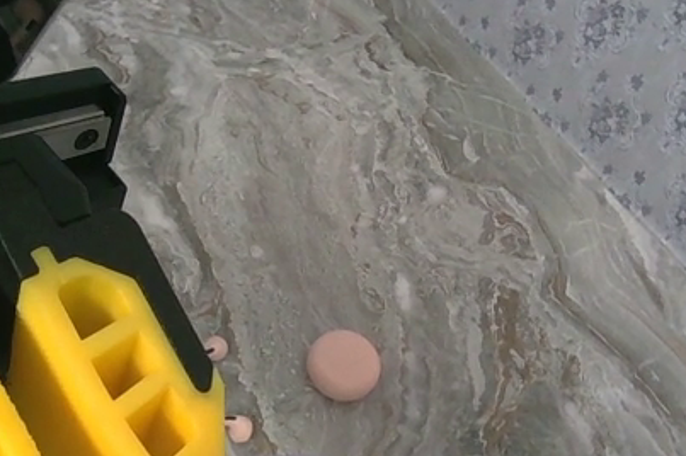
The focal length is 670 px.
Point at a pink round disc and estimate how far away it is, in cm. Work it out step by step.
Position in the image: (343, 359)
Edges: (318, 340), (370, 392)
Span in the image = √((370 − 318)² + (392 − 340)²) = 74 px
Real span ≈ 4.8 cm
Distance = focal length × real span / span in the image = 670 × 4.8 / 74 = 43.5 cm
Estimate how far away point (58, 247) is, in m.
0.117
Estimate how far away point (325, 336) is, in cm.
45.0
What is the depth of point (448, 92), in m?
0.651
